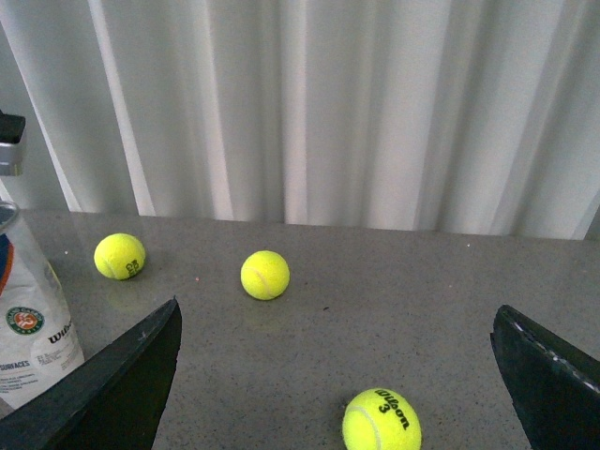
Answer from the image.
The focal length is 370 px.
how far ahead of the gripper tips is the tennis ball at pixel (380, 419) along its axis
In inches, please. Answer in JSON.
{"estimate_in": 4.4}
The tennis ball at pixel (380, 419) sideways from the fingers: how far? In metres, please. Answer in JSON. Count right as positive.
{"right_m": 0.058}
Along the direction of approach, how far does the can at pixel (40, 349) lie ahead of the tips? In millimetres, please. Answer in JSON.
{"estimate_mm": 142}
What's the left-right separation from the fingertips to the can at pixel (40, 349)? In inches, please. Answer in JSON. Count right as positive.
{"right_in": -8.9}
